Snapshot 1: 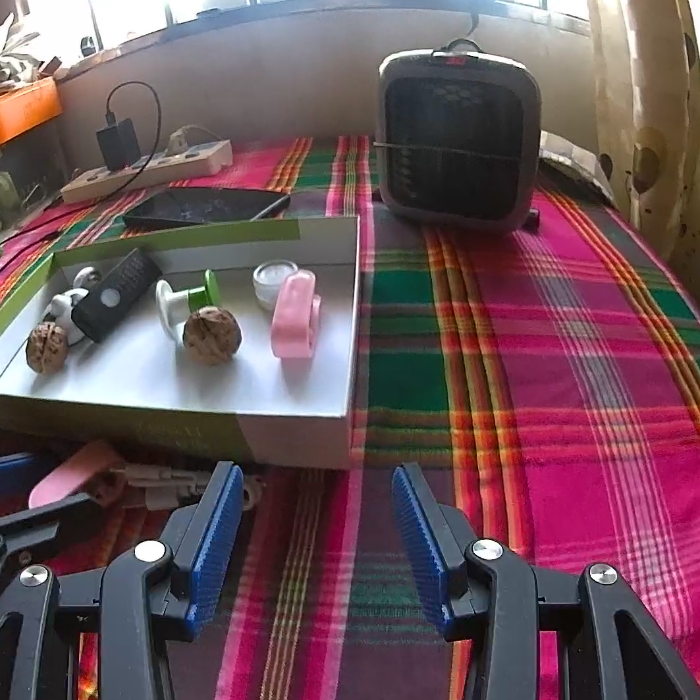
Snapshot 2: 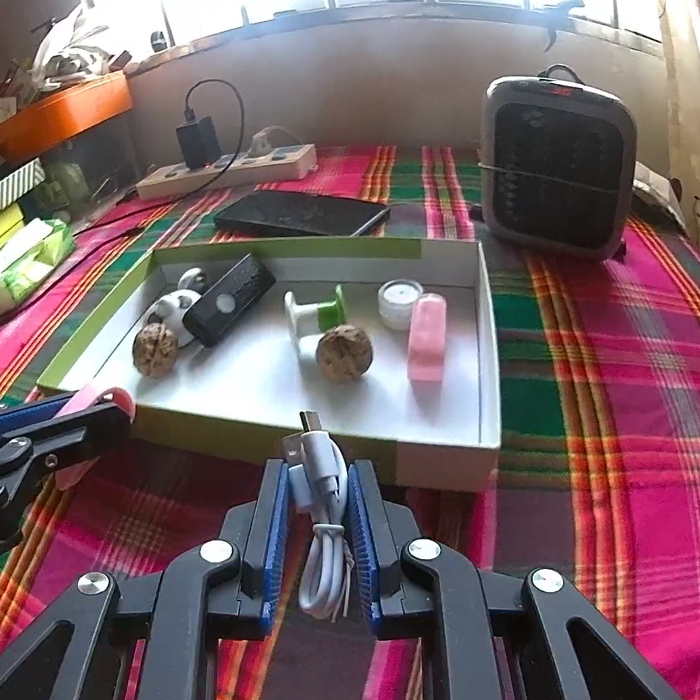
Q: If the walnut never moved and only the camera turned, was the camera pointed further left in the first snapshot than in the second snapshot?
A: no
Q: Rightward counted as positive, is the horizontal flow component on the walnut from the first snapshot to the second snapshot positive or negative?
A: positive
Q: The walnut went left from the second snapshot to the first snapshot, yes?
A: yes
